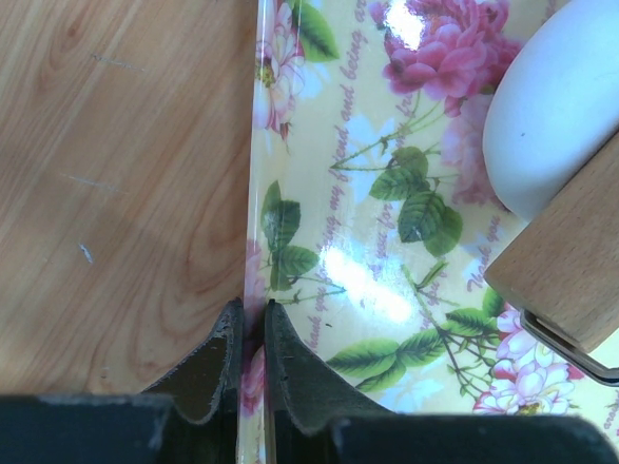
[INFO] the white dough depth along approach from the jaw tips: 1.6 centimeters.
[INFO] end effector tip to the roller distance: 9.7 centimeters.
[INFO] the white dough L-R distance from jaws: Right 7.5 centimeters.
